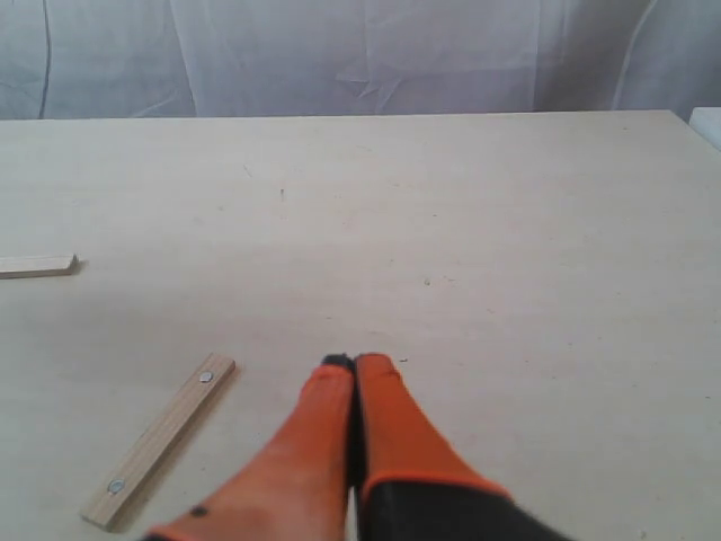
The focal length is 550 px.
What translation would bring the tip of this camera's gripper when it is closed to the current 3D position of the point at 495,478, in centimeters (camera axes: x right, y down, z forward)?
(7.0, 8.5, 16.3)

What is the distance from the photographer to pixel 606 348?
353 millimetres

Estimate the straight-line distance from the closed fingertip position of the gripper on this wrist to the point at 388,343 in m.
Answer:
0.244

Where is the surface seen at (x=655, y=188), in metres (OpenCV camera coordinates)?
(0.269, -0.053, 0.509)

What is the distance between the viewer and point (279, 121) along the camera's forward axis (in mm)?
662

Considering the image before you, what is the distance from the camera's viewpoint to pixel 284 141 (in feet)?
2.021

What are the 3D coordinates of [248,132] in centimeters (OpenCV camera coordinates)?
(-12.7, -13.2, 63.8)

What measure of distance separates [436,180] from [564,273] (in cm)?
16.5

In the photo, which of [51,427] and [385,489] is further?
[51,427]

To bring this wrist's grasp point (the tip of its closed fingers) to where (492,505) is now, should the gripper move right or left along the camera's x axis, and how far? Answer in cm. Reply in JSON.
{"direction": "right", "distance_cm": 1.7}

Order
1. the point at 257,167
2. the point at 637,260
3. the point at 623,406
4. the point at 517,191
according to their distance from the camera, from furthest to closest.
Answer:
the point at 257,167, the point at 517,191, the point at 637,260, the point at 623,406

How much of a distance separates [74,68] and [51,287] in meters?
0.482

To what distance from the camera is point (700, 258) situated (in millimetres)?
424

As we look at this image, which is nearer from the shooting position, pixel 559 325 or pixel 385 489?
pixel 385 489

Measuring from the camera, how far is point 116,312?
394 mm

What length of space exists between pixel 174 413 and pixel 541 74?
0.620 meters

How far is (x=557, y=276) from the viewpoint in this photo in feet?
1.348

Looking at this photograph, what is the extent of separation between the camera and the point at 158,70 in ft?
2.514

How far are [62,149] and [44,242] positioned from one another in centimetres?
18.9

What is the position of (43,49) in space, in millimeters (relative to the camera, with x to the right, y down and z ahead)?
(-430, -270, 764)

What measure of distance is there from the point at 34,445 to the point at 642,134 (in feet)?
1.999

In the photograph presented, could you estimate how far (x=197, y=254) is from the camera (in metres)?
0.449

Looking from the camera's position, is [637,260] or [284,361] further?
[637,260]

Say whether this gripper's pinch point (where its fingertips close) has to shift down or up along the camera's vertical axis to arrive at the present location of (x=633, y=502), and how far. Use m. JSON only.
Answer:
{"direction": "down", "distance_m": 0.092}

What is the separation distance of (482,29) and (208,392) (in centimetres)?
56.9

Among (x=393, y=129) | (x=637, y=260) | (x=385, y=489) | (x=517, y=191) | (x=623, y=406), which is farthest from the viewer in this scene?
(x=393, y=129)

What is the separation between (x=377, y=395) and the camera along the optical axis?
9.6 centimetres
